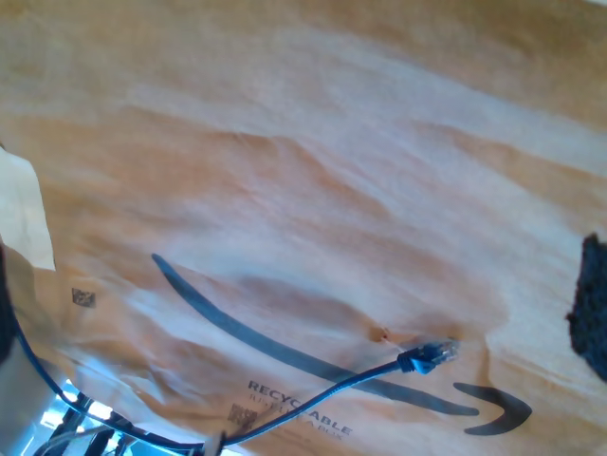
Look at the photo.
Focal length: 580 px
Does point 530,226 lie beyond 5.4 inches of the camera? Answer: Yes.
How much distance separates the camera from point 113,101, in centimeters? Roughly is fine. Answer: Around 29 centimeters.
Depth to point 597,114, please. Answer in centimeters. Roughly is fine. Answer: Around 22 centimeters.
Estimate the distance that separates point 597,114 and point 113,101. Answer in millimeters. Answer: Around 221 millimeters.
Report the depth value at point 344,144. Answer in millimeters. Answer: Around 264 millimeters.
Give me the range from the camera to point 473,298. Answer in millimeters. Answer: Around 313 millimeters.
